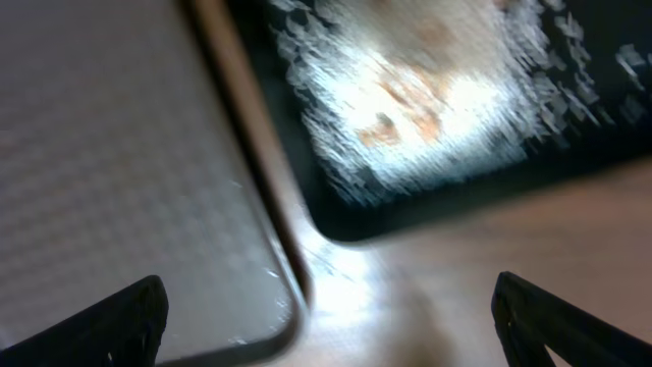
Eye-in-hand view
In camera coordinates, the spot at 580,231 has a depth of 8.1 inches.
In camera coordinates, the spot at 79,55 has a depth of 8.5 inches.
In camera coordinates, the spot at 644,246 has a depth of 8.0 inches.
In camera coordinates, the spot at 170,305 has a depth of 10.3 inches.
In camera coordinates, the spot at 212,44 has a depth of 8.1 inches.
